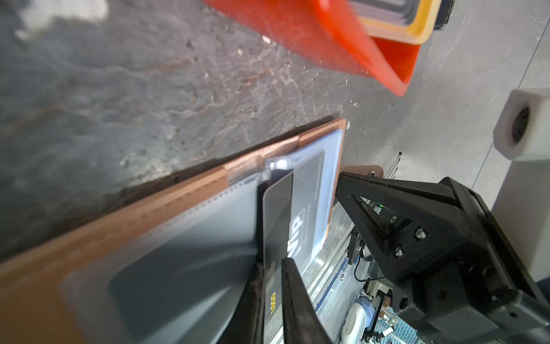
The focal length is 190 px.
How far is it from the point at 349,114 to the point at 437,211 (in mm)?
85

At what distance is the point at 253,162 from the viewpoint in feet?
0.252

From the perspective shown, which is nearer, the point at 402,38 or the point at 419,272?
the point at 402,38

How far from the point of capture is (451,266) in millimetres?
117

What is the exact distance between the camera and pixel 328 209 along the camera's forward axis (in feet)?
0.486

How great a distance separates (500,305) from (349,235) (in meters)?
0.209

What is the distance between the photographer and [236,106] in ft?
0.221

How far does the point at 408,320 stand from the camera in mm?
122

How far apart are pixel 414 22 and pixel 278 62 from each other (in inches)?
1.88

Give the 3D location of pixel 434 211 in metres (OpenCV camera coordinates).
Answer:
(0.099, 0.028, 0.119)

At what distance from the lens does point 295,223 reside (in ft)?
0.348

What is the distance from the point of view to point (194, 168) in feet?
0.200

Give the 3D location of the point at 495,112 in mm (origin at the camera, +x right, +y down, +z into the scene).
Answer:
(516, -109, 448)

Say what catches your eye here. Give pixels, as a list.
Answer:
- orange-red tray (326, 38)

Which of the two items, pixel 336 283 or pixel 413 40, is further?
pixel 336 283

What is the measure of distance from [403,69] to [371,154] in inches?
7.59

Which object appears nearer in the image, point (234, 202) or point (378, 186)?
point (234, 202)

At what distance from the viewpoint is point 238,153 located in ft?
0.243
